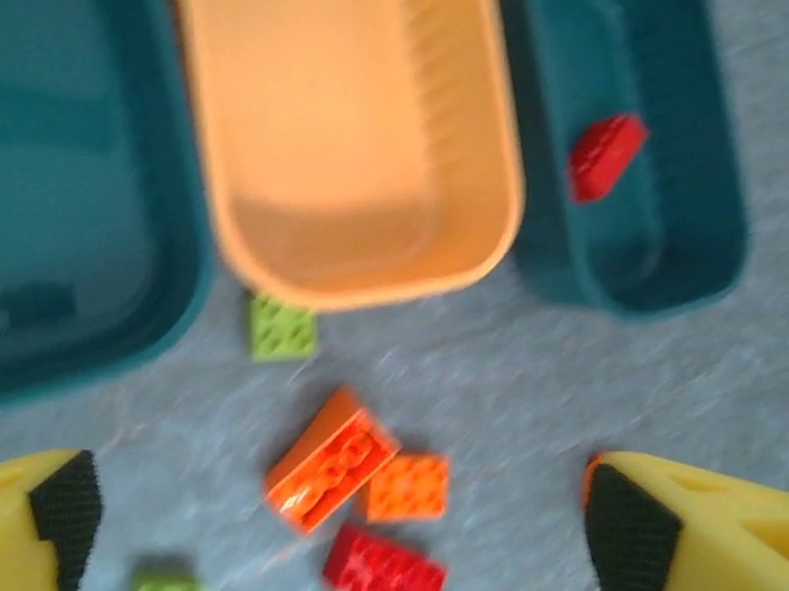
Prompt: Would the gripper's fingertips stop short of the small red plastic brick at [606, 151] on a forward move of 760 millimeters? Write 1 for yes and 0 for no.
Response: 0

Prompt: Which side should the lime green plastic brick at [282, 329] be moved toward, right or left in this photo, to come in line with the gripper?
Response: Right.

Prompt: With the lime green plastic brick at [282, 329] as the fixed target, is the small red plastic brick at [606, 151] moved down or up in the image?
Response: Down.

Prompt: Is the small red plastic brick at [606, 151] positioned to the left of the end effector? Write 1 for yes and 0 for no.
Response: 0

